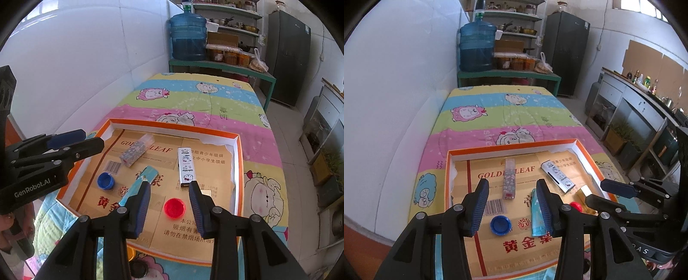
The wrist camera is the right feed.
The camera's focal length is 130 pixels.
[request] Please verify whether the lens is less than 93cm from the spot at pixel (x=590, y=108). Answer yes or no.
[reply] No
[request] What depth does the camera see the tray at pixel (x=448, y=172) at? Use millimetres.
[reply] 214mm
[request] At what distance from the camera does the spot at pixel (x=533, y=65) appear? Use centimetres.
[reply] 92.3cm
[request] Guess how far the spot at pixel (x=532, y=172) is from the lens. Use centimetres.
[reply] 26.1cm
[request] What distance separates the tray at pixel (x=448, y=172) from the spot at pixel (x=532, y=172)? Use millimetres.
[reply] 161mm
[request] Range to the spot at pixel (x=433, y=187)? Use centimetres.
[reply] 20.8cm
